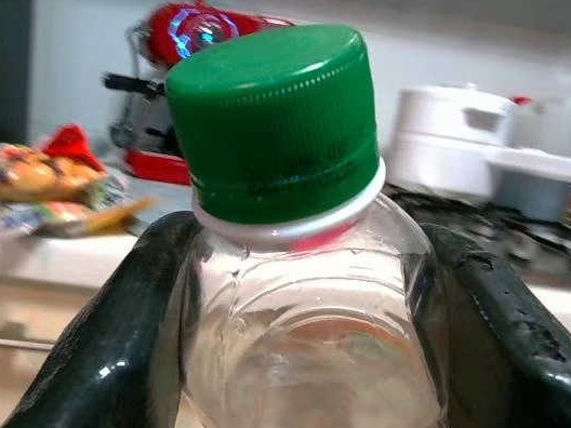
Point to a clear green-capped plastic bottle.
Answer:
[292, 266]

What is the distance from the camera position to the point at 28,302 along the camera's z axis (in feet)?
1.14

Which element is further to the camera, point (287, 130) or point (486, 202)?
point (486, 202)

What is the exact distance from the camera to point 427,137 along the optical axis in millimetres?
695

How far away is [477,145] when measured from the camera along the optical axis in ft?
2.23

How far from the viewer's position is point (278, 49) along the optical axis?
6.5 cm

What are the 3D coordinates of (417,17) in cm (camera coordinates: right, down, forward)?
(26.0, -38.6, 85.3)

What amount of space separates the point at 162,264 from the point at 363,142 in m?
0.04

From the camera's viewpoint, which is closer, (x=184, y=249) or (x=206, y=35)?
(x=184, y=249)

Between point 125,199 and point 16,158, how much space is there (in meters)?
0.09

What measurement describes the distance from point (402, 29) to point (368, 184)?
893 mm

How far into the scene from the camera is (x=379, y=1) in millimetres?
843

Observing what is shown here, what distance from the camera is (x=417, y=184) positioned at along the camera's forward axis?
0.70 meters

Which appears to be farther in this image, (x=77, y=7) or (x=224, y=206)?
(x=77, y=7)

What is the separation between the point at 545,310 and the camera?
0.07m

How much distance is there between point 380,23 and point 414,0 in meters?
0.08

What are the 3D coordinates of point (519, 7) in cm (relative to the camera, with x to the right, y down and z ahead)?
(46.2, -40.9, 86.2)

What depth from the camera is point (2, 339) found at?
0.35 metres
